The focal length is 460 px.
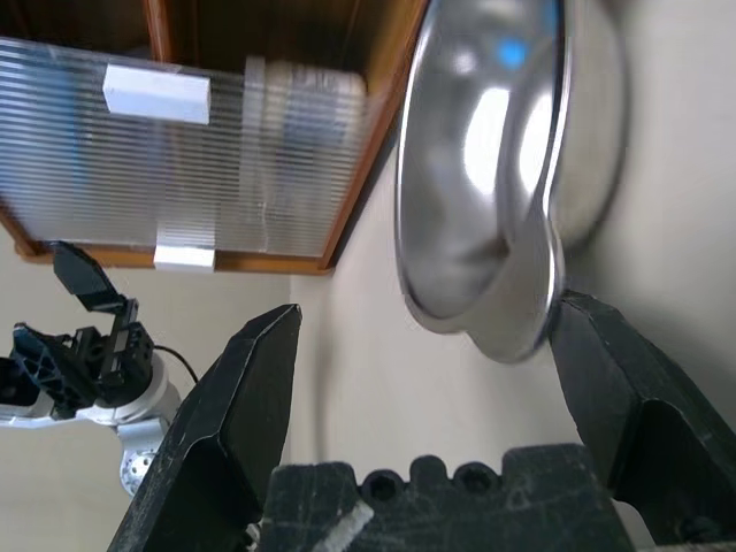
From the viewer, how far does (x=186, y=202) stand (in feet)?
1.265

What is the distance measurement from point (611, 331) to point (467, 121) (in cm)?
13.6

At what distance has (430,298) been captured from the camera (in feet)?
0.583

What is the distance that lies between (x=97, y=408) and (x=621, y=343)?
376 millimetres

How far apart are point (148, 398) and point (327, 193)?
22.9 cm

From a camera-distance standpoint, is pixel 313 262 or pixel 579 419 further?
pixel 313 262

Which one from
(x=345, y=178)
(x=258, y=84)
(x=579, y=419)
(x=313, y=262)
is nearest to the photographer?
(x=579, y=419)

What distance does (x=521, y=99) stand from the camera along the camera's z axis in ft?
0.588

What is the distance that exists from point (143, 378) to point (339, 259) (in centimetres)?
21.5

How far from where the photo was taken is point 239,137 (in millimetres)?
328

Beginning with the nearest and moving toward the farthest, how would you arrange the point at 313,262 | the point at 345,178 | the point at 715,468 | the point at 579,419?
the point at 715,468 → the point at 579,419 → the point at 345,178 → the point at 313,262

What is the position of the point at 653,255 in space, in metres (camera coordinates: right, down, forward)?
(0.071, -0.005, 0.109)

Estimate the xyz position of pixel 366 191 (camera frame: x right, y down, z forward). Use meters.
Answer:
(0.003, -0.073, 0.389)

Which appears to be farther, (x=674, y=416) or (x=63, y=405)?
(x=63, y=405)

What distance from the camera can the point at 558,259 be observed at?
0.095m

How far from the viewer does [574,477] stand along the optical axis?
58 mm

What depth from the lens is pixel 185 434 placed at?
0.213 ft

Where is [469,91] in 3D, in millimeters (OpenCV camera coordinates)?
(45, -78, 189)

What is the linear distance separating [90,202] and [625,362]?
418 mm

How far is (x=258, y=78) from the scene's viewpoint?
292mm

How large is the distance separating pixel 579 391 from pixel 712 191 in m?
0.056

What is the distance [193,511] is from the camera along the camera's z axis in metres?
0.063

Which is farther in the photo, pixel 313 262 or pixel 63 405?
pixel 313 262
